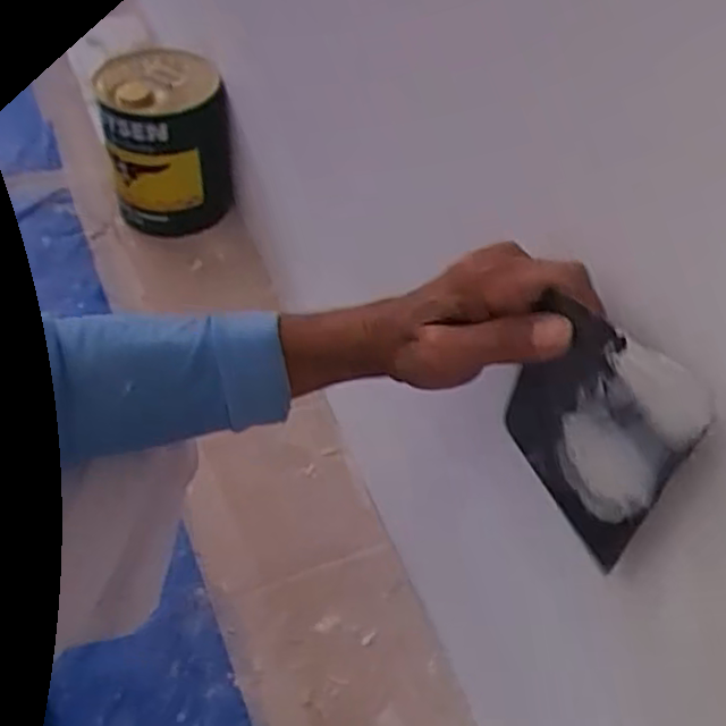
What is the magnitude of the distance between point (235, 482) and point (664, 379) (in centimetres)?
67.3

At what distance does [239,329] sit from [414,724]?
0.496 m

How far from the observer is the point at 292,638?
0.796 m

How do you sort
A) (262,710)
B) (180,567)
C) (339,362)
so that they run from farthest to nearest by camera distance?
(180,567)
(262,710)
(339,362)

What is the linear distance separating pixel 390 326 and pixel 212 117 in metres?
0.739

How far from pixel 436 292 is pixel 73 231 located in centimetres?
90.5

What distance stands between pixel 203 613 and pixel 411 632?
219 mm

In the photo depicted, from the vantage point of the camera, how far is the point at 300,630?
2.630ft

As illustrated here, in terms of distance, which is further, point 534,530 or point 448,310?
point 534,530

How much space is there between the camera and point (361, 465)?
93.2cm

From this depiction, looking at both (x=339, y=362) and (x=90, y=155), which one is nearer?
(x=339, y=362)

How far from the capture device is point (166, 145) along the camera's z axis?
105.0 cm

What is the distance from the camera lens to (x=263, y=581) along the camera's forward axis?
0.828 m

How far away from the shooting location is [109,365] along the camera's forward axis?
444mm

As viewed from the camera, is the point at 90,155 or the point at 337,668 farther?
the point at 90,155

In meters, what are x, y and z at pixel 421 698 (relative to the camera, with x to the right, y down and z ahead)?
(0.059, 0.336, 0.775)

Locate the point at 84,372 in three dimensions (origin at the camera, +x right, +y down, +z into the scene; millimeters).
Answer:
(-160, 6, 444)

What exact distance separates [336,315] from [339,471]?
0.512 meters

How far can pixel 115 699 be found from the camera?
2.413 feet

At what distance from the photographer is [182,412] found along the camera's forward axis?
45.8 centimetres

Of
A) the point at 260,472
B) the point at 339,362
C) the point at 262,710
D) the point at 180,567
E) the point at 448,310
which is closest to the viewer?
the point at 448,310

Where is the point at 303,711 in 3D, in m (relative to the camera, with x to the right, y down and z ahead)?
(-0.058, 0.340, 0.753)

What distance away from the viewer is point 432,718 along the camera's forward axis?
763 mm
